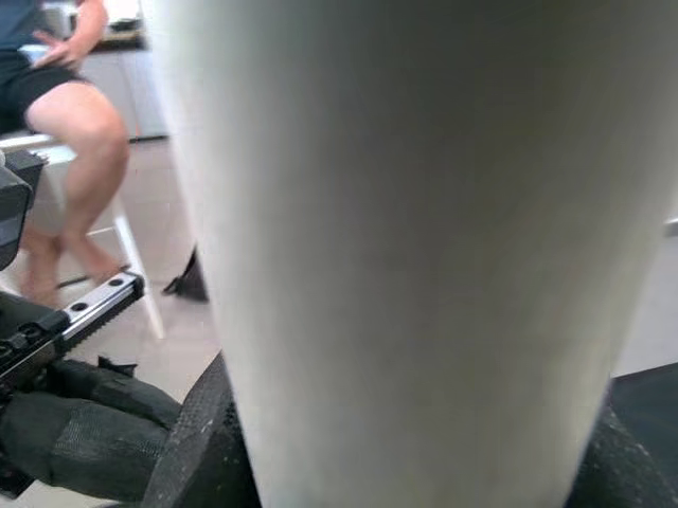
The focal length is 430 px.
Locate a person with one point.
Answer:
(64, 95)

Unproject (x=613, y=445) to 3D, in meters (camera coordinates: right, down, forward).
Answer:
(0.042, 0.029, 0.065)

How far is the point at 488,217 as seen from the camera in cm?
4.4

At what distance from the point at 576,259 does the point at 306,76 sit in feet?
0.117

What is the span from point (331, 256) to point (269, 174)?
11 millimetres

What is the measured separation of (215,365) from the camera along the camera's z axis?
75 mm

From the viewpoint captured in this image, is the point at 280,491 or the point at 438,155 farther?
the point at 280,491

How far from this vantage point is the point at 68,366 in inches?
6.55

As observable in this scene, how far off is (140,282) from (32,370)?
5.1cm

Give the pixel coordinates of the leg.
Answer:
(97, 159)

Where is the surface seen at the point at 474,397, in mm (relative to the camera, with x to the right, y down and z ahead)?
(17, 18, 53)

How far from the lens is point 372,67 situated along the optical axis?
0.130ft

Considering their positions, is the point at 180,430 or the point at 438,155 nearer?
the point at 438,155

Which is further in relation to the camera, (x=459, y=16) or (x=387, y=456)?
(x=387, y=456)

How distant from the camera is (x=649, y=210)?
5.0cm

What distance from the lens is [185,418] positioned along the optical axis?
0.065m

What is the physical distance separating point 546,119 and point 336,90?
0.020 meters

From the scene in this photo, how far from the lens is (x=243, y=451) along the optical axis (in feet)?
0.207

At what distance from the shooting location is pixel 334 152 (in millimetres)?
43
